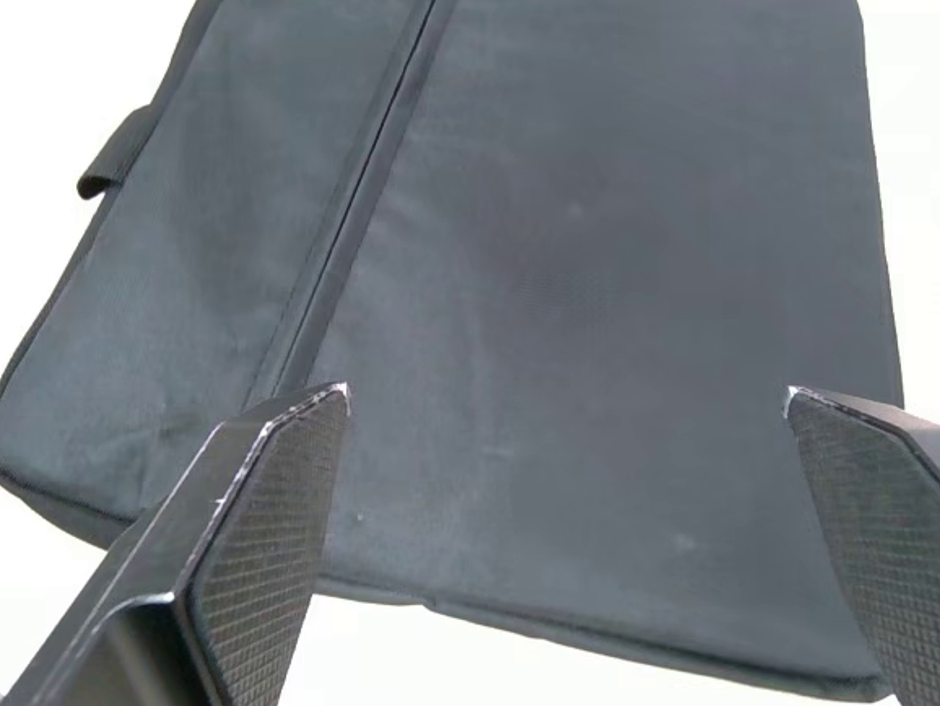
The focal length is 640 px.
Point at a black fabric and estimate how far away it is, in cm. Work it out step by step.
Location: (555, 205)
Opposite edges: (61, 287), (892, 333)
Size in pixels = sqrt((892 - 61)**2 + (333 - 287)**2) = 832 px
True size ~ 30.4 cm
Distance = focal length * true size / size in pixels = 640 * 30.4 / 832 = 23.4 cm
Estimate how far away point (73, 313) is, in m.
0.215
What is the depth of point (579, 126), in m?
0.265
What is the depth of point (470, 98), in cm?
26.8
